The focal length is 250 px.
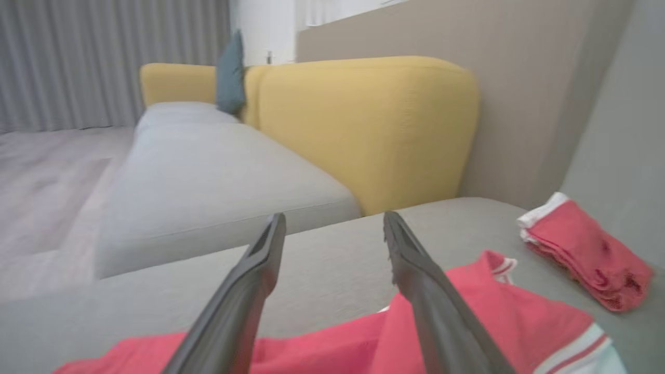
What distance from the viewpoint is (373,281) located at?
299 millimetres

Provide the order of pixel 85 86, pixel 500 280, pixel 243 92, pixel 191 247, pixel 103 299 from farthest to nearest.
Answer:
1. pixel 85 86
2. pixel 243 92
3. pixel 191 247
4. pixel 103 299
5. pixel 500 280

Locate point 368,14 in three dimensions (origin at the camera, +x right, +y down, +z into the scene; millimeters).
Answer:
(149, -758, 1026)

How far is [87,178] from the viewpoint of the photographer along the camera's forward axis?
142.7 centimetres

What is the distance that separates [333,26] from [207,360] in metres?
1.499

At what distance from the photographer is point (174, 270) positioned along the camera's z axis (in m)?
0.313

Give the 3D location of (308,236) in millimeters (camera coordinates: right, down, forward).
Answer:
(-38, 59, 401)

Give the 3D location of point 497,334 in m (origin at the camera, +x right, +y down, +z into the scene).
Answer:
(0.112, 0.093, 0.168)

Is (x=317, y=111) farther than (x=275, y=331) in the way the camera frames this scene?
Yes

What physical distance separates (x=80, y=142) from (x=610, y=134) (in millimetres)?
3329

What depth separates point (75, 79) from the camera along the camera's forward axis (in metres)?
2.469

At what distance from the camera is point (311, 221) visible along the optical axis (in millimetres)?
579

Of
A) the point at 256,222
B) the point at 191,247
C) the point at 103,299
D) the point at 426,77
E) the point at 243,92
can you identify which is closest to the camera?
the point at 103,299

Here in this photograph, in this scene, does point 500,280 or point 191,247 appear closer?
point 500,280

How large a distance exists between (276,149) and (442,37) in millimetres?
659

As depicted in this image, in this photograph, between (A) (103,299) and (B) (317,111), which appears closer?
(A) (103,299)

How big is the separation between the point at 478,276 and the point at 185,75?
2684 millimetres

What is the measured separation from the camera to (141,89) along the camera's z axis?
2.807 m

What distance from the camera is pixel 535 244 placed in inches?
14.57

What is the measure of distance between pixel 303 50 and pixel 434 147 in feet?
4.194

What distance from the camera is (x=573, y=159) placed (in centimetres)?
68.7

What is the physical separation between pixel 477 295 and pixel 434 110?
50.4cm

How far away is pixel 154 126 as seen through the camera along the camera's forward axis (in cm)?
119.5
